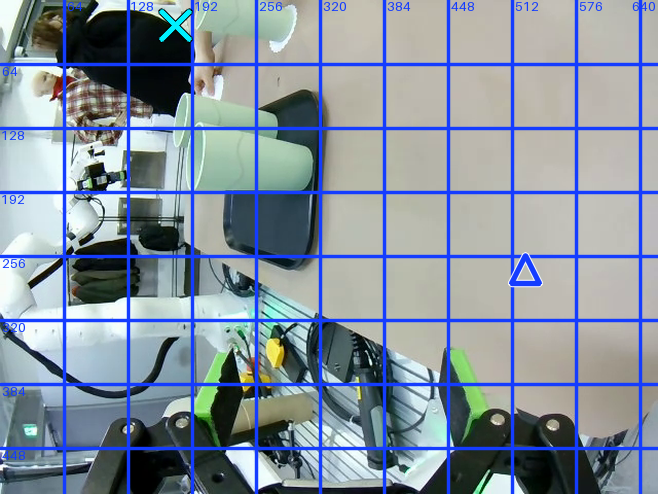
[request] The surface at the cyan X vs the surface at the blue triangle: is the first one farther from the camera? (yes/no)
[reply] Yes.
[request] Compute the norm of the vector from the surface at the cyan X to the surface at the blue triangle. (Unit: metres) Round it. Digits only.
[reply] 2.06
